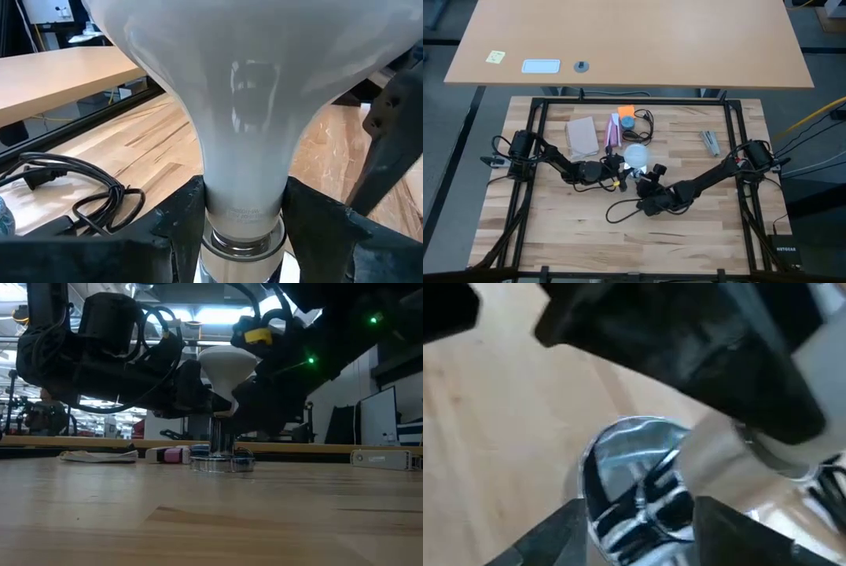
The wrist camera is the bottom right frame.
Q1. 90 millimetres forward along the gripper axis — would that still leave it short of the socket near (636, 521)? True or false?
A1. False

